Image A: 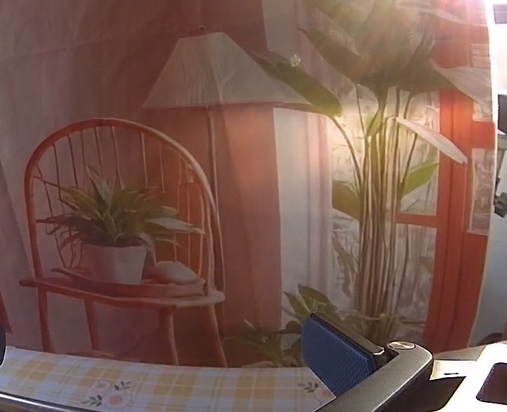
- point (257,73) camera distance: 722 mm
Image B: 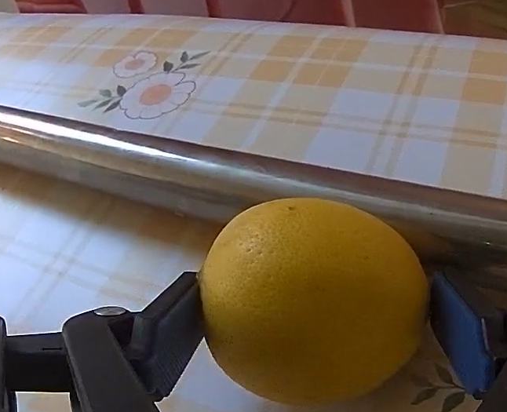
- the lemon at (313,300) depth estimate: 121 mm
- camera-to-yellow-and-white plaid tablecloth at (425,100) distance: 247 mm
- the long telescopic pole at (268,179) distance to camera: 190 mm
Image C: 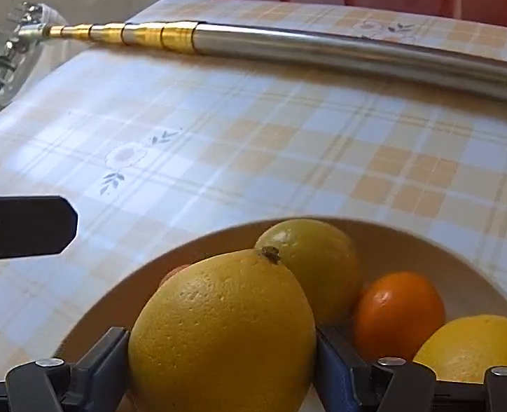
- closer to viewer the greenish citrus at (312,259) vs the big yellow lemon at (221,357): The big yellow lemon
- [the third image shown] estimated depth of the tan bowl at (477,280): 190 mm
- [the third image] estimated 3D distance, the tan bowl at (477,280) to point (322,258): 63 mm
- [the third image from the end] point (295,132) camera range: 744 mm
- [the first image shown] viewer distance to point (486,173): 709 mm
